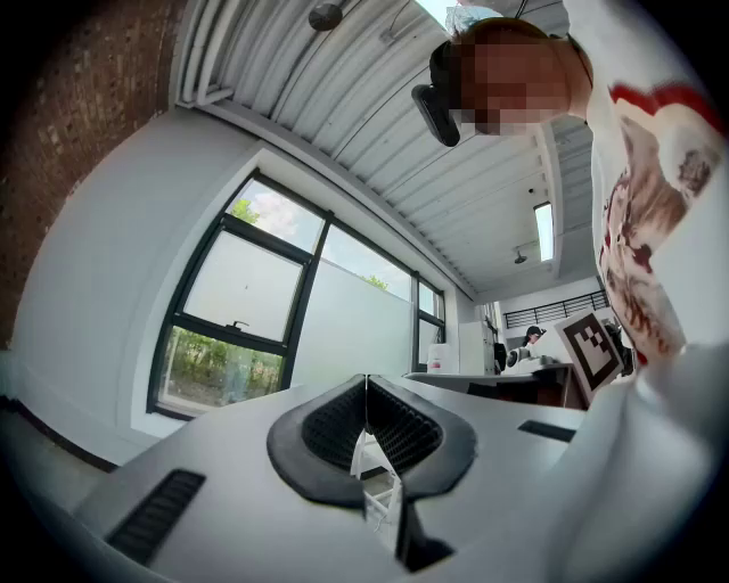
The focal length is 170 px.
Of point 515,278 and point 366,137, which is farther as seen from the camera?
point 515,278

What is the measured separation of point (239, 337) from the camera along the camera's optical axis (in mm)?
1072

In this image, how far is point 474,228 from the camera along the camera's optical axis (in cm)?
227.5

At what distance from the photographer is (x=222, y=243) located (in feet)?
3.766

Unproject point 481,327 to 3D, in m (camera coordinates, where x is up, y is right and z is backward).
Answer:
(-0.651, 1.980, -2.606)

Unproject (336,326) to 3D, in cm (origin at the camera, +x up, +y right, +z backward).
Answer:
(-37.0, -30.1, -169.9)

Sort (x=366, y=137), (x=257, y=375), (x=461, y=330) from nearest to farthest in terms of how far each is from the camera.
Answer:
(x=257, y=375)
(x=366, y=137)
(x=461, y=330)

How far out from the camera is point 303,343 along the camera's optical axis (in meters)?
1.421

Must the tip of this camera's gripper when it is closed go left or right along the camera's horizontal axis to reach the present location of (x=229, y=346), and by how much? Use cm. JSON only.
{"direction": "left", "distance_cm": 104.0}

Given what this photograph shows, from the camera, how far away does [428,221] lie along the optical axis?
2334 mm

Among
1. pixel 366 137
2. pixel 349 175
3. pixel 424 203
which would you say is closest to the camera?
pixel 366 137

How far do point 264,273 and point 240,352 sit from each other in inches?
26.42

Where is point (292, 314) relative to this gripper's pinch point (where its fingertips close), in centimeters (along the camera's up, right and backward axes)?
(-16.2, -64.1, -127.9)

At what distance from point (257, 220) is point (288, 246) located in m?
0.423

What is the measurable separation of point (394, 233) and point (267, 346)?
198.9 cm

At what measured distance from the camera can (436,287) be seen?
343.8 cm

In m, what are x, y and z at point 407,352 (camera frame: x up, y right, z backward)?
(-0.900, 0.585, -2.341)

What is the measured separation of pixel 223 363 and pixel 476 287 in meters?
4.854

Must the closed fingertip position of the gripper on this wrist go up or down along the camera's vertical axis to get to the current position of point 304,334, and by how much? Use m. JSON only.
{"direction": "down", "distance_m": 0.343}

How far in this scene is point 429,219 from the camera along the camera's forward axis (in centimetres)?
229.0

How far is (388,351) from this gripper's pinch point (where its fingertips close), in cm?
214.9

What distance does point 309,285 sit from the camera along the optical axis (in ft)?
5.020

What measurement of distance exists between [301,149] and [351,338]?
6.605ft

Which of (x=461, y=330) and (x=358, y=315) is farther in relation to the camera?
(x=461, y=330)

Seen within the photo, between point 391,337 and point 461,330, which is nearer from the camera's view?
point 391,337

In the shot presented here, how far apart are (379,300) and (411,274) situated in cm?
104.0

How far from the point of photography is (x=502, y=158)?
128.6 centimetres
